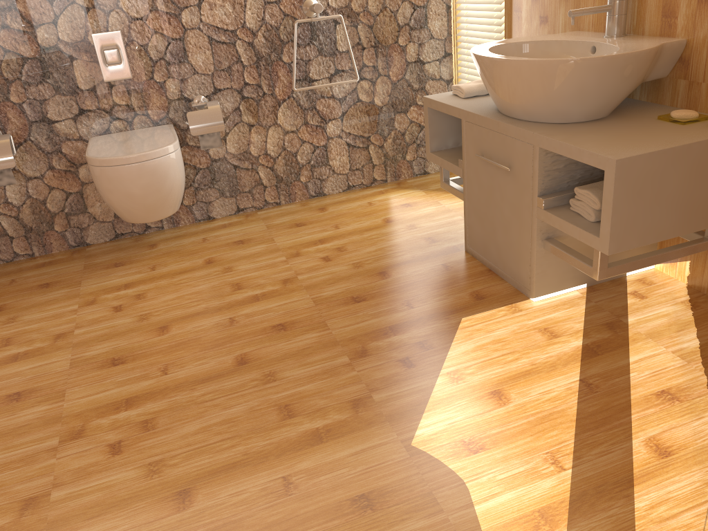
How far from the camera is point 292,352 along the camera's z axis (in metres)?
1.94

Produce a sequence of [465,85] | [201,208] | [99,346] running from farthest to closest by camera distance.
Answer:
[201,208], [465,85], [99,346]

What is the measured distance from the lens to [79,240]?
115 inches

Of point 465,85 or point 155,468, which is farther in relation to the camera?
point 465,85

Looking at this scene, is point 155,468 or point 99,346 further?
point 99,346

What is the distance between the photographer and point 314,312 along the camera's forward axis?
215 centimetres

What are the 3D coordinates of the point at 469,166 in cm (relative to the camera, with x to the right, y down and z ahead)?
(43, -37, 228)

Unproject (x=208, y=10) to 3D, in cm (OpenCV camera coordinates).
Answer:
(-64, -113, 272)

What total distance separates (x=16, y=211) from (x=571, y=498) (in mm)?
2574

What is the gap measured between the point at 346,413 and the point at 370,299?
0.62 meters

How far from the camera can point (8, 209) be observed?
2.76m

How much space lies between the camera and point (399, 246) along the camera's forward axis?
8.47 ft

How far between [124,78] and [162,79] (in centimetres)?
16

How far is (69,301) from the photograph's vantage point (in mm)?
2428

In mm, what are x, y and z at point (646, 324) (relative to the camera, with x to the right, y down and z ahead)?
(893, 181, 1874)

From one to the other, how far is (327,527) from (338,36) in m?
2.33

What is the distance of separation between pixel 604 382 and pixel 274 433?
889 millimetres

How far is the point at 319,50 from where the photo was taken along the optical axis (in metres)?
2.94

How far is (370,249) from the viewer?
2.58m

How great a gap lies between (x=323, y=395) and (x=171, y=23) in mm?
1862

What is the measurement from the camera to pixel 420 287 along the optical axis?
7.33 feet

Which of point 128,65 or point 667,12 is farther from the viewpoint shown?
point 128,65

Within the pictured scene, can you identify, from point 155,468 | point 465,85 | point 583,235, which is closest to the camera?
point 155,468
